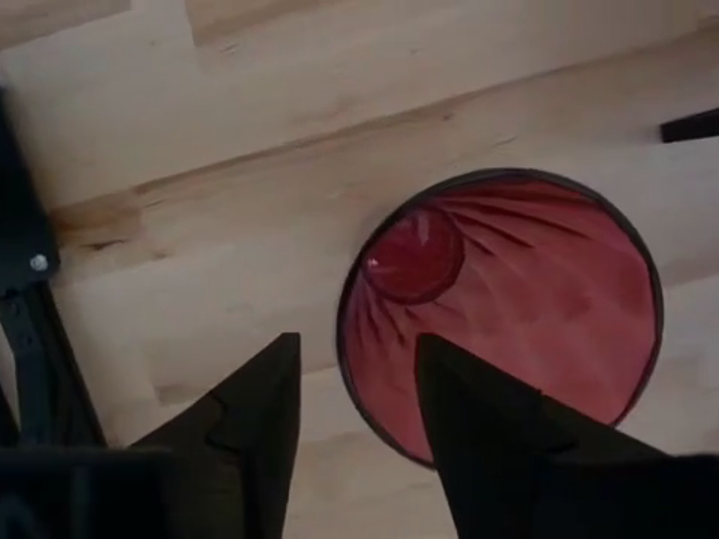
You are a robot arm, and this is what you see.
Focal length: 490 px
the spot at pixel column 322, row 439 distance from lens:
32 centimeters
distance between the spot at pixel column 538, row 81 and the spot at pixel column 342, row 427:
24 centimeters
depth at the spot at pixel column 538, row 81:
28 centimeters
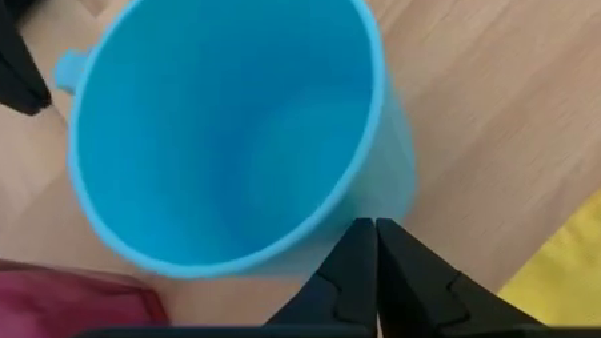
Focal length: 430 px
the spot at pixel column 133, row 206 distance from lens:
12 centimeters
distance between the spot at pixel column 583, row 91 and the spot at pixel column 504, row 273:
8 centimeters
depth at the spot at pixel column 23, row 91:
17 centimeters
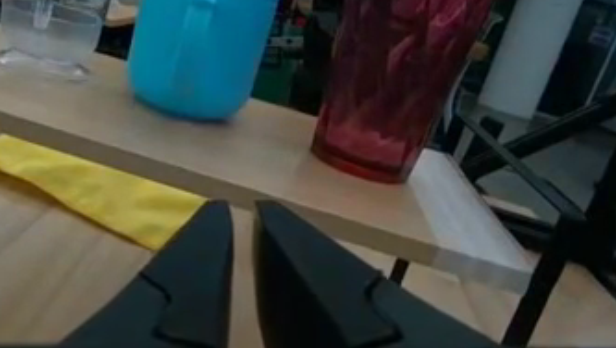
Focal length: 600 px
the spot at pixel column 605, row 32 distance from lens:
509 centimeters
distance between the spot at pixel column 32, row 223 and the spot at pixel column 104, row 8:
20 centimeters
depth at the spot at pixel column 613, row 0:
503 centimeters
